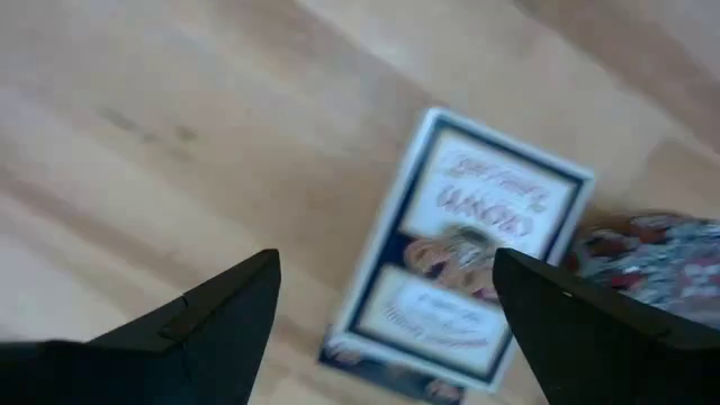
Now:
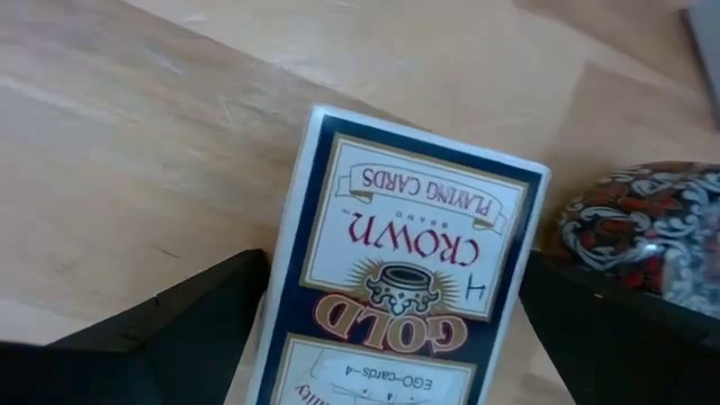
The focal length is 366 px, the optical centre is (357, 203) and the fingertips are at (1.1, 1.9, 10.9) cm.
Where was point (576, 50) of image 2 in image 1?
[657, 126]
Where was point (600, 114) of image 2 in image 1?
[666, 178]
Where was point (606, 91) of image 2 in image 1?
[676, 162]
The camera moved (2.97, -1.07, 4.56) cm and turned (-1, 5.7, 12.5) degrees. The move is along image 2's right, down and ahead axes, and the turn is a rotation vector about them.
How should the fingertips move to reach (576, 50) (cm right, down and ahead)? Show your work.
Same point in image 1: (657, 126)
Lens distortion: small
Without the rotation = (657, 126) rotated by (1, -5.7, -12.5) degrees = (580, 69)
Parallax in y = 69 - 50 = 19 px
Pixels from centre = 69 - 203 = -134 px
Depth = (focal length · move down - pixels from centre · move ahead) / parallax = (366 · (-1.07) - (-134) · 4.56) / 19 = (-391.62 - (-611.04)) / 19 = 219.42 / 19 = 11.5 cm
Right of the camera ≈ 7.0 cm
Down from the camera ≈ -4.9 cm
Offset = (right, down, depth) - fingertips = (7.0, -4.9, 11.5) - (1.1, 1.9, 10.9) = (5.9, -6.8, 0.6) cm
Between the fingers? no
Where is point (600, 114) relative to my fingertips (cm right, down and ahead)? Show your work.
Same point in image 1: (666, 178)
Lens distortion: small
Without the rotation = (666, 178) rotated by (1, -5.7, -12.5) degrees = (597, 116)
Parallax in x = 597 - 600 = -3 px, too small to triangulate
Estimated depth ≈ 11.6 cm
Right of the camera = (x - centre x) · depth / focal length = (600 - 357) · 11.6 / 366 = 7.7 cm
Down from the camera = (y - centre y) · depth / focal length = (114 - 203) · 11.6 / 366 = -2.8 cm
Offset = (right, down, depth) - fingertips = (7.7, -2.8, 11.6) - (1.1, 1.9, 10.9) = (6.6, -4.7, 0.7) cm
Between the fingers? no
